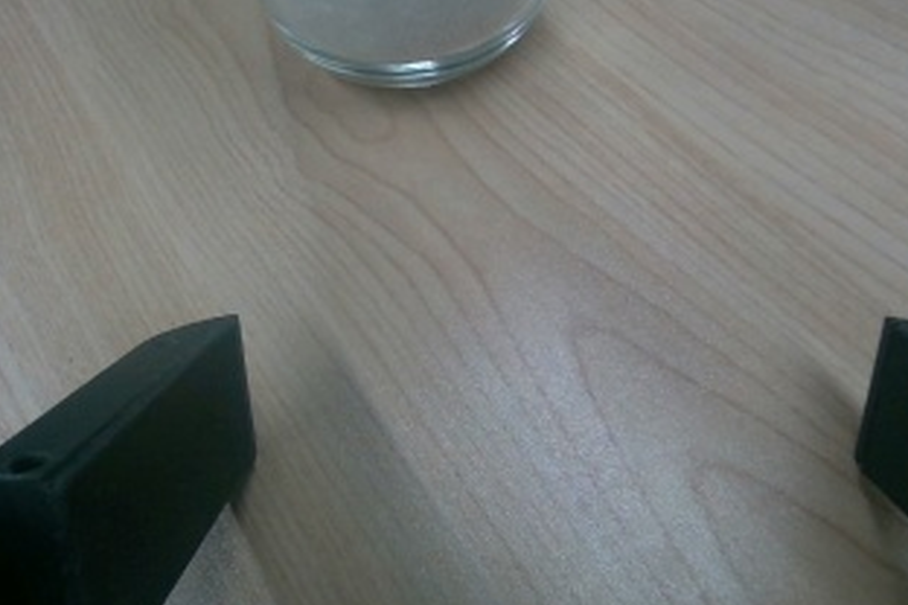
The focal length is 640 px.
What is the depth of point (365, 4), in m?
0.095
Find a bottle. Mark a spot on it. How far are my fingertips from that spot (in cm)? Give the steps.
Where the fingertips would meet: pixel (546, 333), depth ≈ 11.2 cm
Bottle: pixel (397, 13), depth ≈ 9.7 cm
Ahead = object depth − fingertip depth = 9.7 − 11.2 = -1.5 cm
Right of the fingertips ≈ -2.4 cm
Down from the fingertips ≈ -5.0 cm
Distance = √(ahead² + right² + down²) = √((-1.5)² + (-2.4)² + (-5.0)²) = 5.7 cm
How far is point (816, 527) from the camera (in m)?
0.084
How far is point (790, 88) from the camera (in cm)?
11.8
